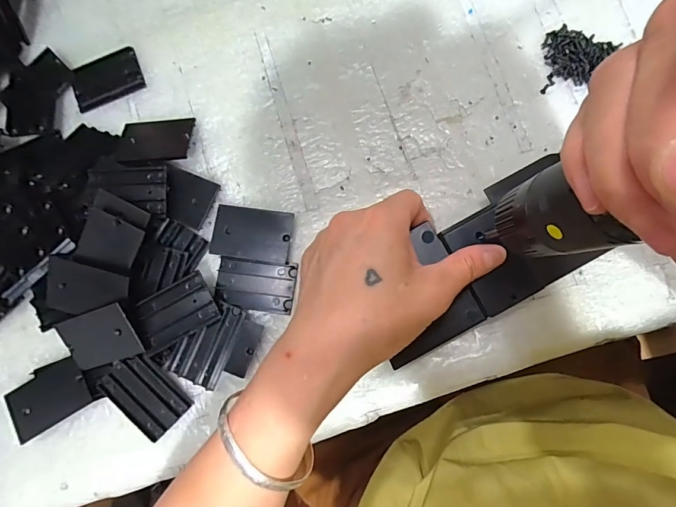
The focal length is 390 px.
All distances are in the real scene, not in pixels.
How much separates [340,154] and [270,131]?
0.180 ft

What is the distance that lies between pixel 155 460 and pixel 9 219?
0.191 metres

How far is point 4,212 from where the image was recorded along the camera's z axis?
0.958 feet

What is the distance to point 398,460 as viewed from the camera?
0.352 m

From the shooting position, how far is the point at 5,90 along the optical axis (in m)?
0.325

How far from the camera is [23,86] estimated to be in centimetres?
32.2

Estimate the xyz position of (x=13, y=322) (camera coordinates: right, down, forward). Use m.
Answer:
(-0.230, 0.049, 0.301)

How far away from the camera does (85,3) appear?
33.5cm

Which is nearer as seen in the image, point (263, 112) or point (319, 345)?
point (319, 345)

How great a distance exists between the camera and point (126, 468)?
0.270 m

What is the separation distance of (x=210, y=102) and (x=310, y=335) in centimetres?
21.0

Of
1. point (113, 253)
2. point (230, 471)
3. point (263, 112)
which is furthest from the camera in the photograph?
point (263, 112)

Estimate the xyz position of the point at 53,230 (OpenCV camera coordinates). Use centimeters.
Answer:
(-19.2, -1.6, 28.5)

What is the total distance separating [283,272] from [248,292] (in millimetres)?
29

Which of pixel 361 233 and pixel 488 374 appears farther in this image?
pixel 488 374

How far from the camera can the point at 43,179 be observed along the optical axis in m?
0.293

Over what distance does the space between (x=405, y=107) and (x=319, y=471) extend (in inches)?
14.86

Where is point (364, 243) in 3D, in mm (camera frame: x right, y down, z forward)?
(14, -5, 199)

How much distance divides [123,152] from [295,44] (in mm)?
149

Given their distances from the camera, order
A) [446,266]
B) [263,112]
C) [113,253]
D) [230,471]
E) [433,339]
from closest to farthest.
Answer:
[230,471] < [446,266] < [433,339] < [113,253] < [263,112]

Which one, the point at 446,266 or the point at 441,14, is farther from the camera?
the point at 441,14

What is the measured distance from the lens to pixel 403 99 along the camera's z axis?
0.921 feet

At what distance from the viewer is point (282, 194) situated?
0.939 ft
